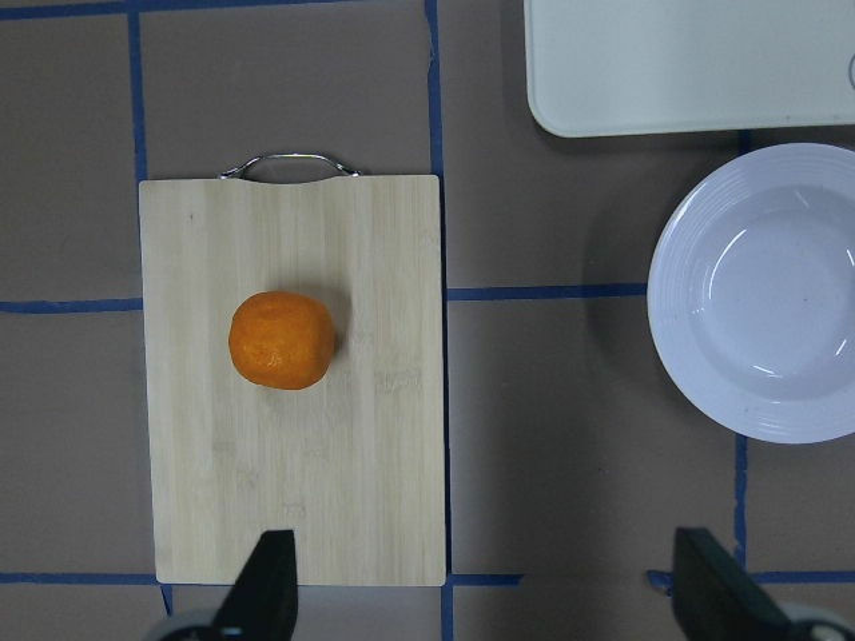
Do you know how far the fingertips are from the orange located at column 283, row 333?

About 11.6 in.

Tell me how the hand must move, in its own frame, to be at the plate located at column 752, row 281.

Right by 9.3 in / up by 2.1 in / forward by 13.2 in.

